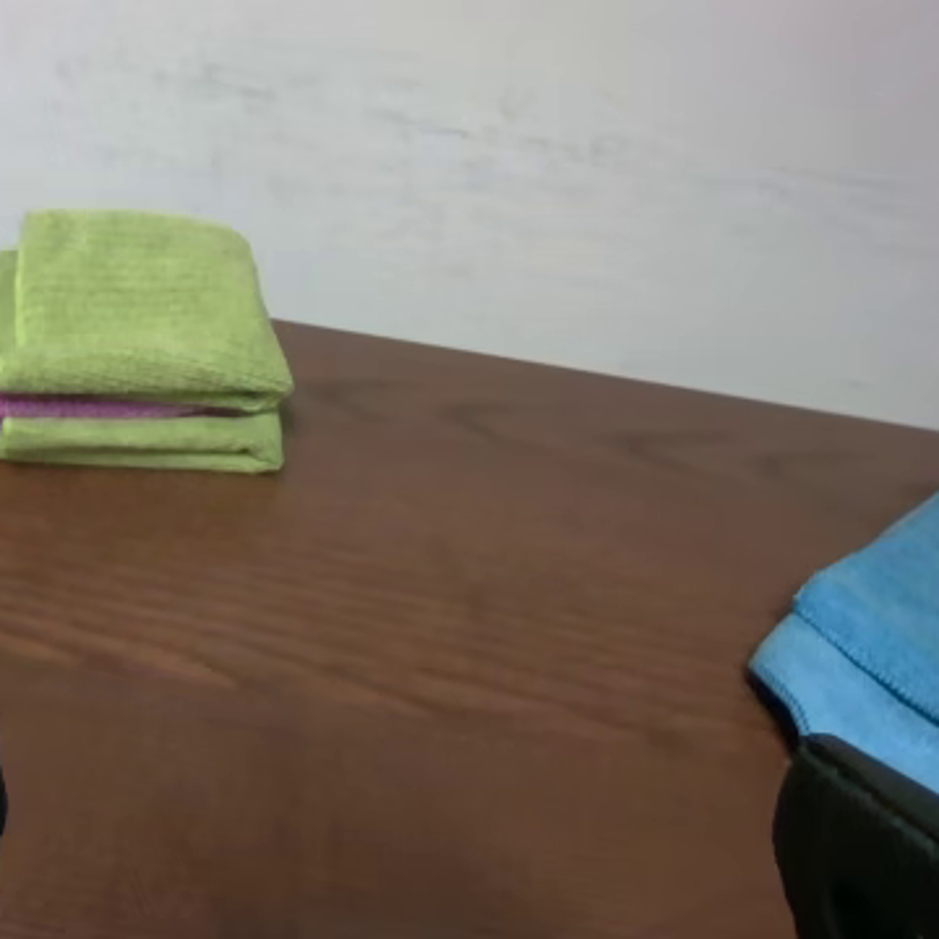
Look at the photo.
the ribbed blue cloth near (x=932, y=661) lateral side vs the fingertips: right
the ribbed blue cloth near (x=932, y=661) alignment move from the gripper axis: 24.6 centimeters right and 17.0 centimeters down
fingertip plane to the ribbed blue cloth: 23.0 centimeters
